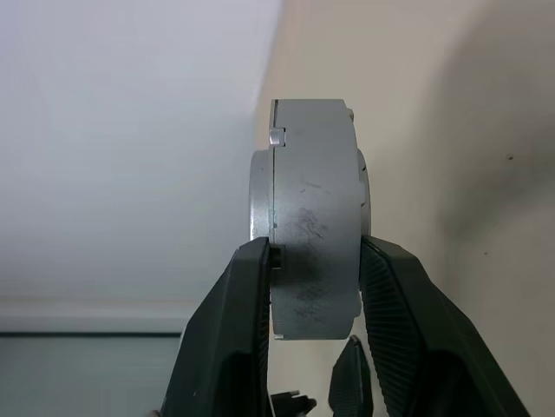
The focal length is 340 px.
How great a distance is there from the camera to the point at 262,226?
0.097 m

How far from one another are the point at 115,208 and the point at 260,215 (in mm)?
906

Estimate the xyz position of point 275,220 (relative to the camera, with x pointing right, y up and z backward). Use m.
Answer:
(0.000, -0.003, -0.091)

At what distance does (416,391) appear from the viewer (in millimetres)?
63

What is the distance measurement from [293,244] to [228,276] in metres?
0.023

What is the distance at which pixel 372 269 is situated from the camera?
8.2 centimetres

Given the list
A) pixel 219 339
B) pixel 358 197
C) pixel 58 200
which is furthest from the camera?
pixel 58 200

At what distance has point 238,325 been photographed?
6.3 centimetres

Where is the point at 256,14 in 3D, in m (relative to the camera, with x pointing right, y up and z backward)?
(-0.029, 0.321, -0.563)

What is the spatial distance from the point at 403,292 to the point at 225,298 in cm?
3.6

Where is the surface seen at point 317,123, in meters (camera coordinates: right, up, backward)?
(0.013, 0.025, -0.103)

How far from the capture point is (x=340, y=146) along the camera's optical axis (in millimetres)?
98

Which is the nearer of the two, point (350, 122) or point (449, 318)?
point (449, 318)

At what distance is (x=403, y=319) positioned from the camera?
2.60 inches

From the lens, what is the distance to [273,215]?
90mm

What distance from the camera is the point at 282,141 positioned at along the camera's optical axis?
0.099 meters

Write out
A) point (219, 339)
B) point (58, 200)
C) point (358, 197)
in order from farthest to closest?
point (58, 200), point (358, 197), point (219, 339)

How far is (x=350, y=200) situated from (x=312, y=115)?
0.102ft

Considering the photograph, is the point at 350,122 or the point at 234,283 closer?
the point at 234,283

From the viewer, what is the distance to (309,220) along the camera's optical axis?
90 millimetres

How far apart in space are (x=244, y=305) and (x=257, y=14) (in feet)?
1.988

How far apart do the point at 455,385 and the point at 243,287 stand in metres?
0.042
